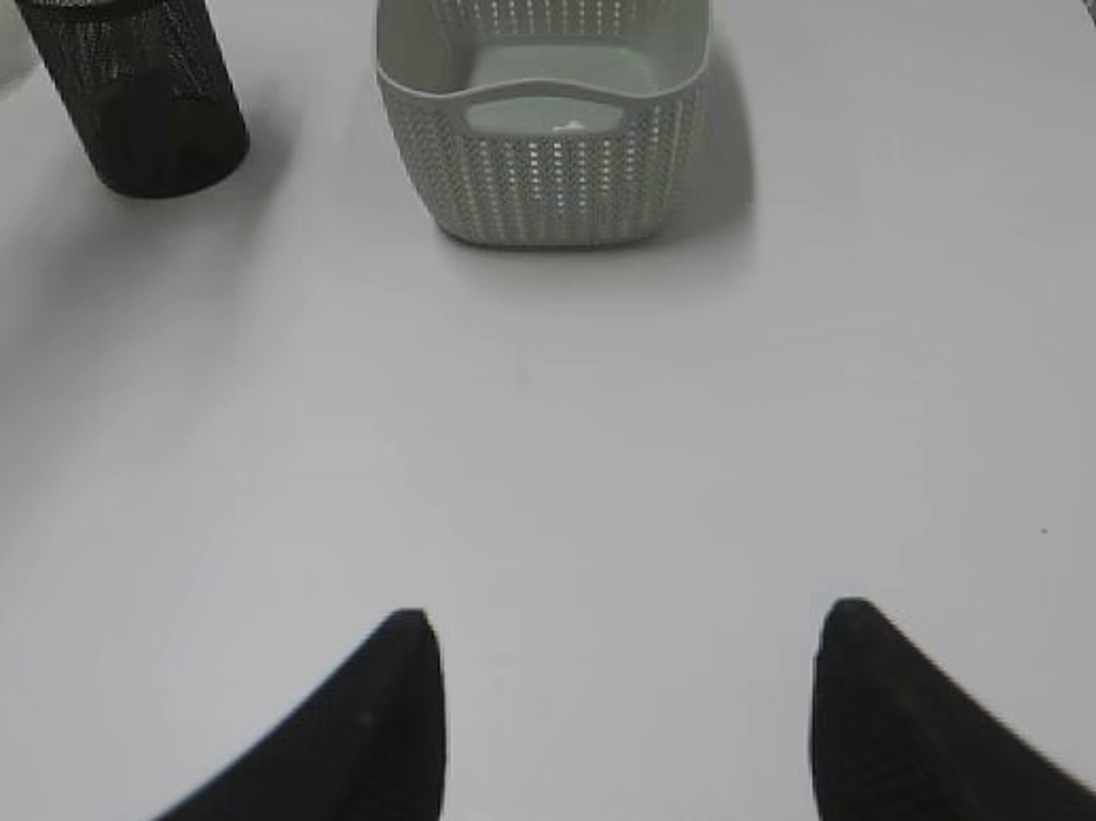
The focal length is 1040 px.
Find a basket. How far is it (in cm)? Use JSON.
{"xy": [517, 170], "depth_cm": 44.2}
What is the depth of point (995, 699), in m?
0.350
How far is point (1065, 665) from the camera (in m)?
0.358
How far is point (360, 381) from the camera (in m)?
0.437
